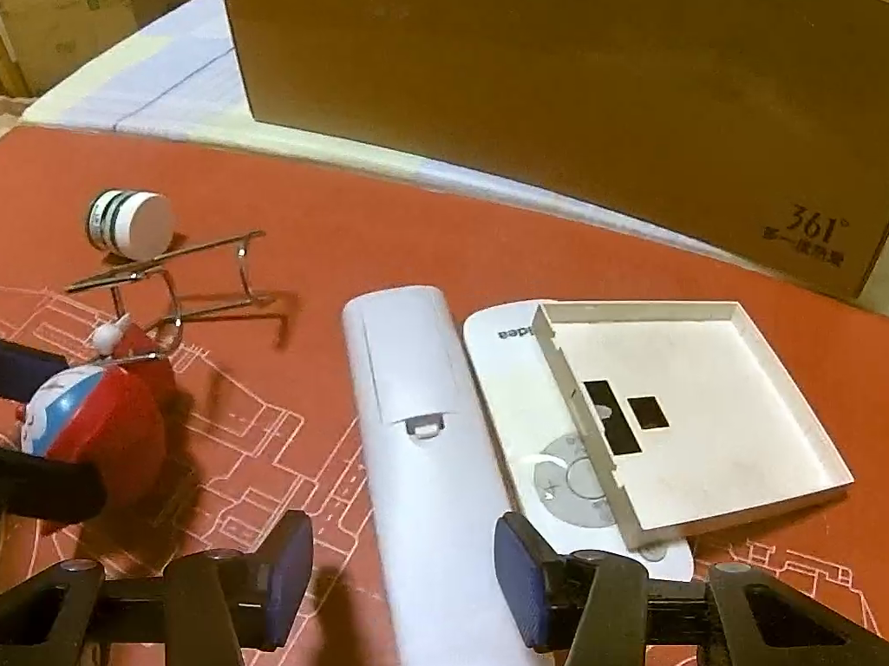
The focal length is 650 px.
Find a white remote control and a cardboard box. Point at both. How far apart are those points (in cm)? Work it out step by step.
White remote control: at (436, 481), depth ≈ 18.1 cm
Cardboard box: at (720, 66), depth ≈ 19.6 cm
Offset in the image plane ≈ 17.6 cm
Depth offset = 19.6 - 18.1 = 1.5 cm
Distance = sqrt(offset in the image plane^2 + depth offset^2) = sqrt(17.6^2 + 1.5^2) = 17.7 cm
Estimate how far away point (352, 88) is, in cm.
30.1
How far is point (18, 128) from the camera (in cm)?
41.6
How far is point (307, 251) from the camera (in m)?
0.274
